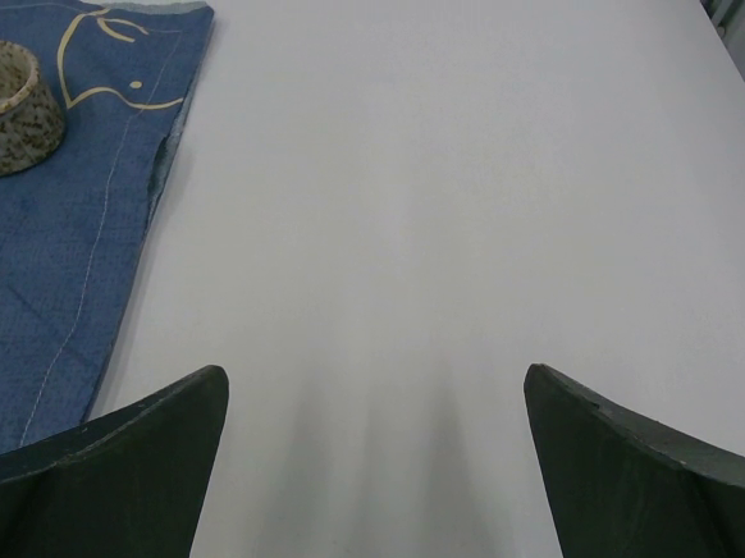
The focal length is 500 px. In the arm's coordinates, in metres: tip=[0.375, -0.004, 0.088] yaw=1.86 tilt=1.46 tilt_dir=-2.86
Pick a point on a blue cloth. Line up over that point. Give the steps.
Blue cloth: pixel (63, 224)
Spot straight below the gripper: (373, 455)
Gap right in the picture ≈ -0.161 m
Gap up in the picture ≈ 0.112 m
Picture right, in the arm's axes = (cos(yaw), sin(yaw)) = (cos(1.86), sin(1.86)) = (-0.285, 0.958)
Picture up, in the arm's axes = (-sin(yaw), cos(yaw)) = (-0.958, -0.285)
Move = gap right · picture right + gap up · picture up = -0.161 · (-0.285, 0.958) + 0.112 · (-0.958, -0.285) = (-0.061, -0.186) m
Goal = tip + move = (0.375, -0.004) + (-0.061, -0.186) = (0.314, -0.190) m
Length of the move = √((-0.061)² + (-0.186)²) = 0.196 m
Lined up before moving (within 0.02 m)? 0.196 ≥ 0.02, so no
